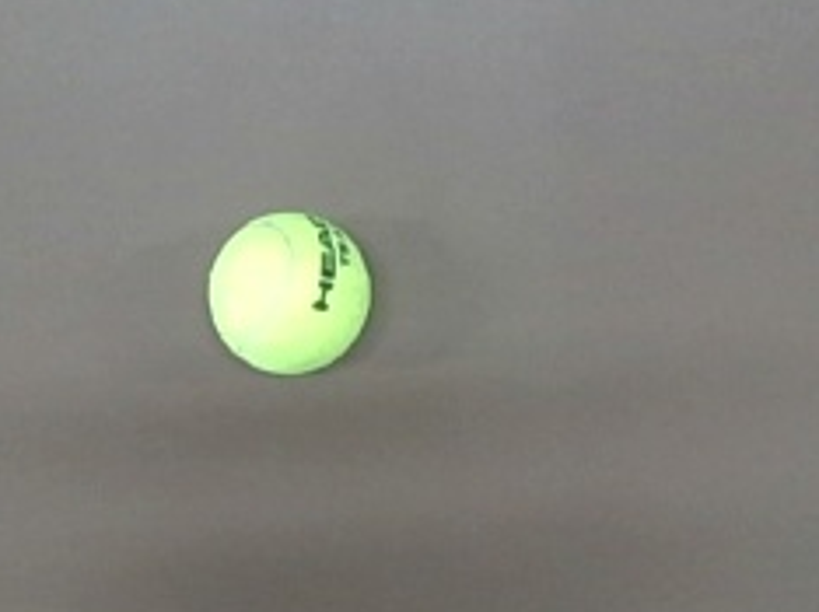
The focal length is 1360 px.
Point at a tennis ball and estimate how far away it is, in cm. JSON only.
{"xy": [285, 288], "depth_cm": 53.2}
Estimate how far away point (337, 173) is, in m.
0.580
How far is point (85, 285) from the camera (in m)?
0.589
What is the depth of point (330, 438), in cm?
59.9
